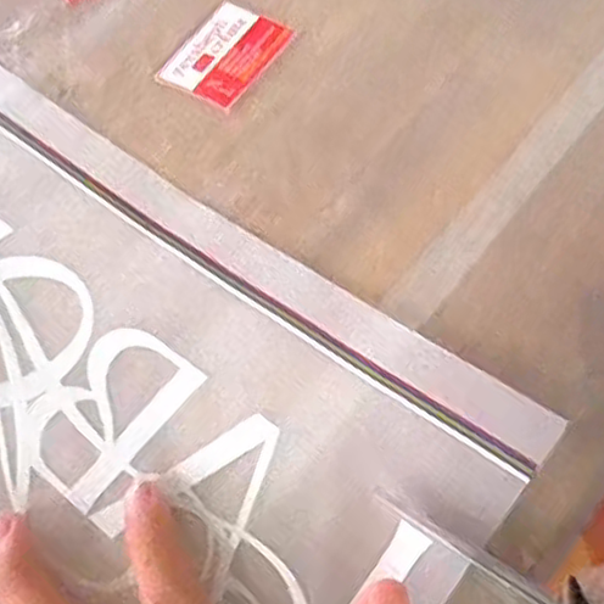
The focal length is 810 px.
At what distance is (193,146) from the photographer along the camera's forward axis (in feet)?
1.071

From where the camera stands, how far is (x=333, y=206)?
0.999 ft

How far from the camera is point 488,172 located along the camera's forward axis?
0.308 m

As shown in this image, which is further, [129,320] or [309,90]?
[309,90]

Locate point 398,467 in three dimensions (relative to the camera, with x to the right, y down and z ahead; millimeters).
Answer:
(30, 50, 246)

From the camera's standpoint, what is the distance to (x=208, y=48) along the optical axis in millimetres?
352

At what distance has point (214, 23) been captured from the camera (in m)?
0.358

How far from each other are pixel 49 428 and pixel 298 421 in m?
0.084

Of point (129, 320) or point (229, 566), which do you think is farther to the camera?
point (129, 320)

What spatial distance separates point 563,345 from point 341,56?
0.162 m

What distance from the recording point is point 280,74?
1.122 ft

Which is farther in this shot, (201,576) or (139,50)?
(139,50)

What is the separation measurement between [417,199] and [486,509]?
0.123 m

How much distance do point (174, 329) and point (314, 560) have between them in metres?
0.094

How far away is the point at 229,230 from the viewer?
304 millimetres

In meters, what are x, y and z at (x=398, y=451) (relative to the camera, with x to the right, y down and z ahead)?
(0.030, 0.046, 0.249)

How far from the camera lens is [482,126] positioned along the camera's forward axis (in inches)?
12.63

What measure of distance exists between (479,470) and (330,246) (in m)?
0.100

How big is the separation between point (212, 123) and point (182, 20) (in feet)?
0.213

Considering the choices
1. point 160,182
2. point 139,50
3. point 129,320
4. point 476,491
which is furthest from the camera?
point 139,50

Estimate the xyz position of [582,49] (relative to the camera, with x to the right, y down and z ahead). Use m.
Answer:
(0.119, -0.107, 0.336)

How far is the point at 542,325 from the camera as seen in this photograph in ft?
0.887

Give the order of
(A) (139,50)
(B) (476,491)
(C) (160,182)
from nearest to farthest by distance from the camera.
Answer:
(B) (476,491) < (C) (160,182) < (A) (139,50)
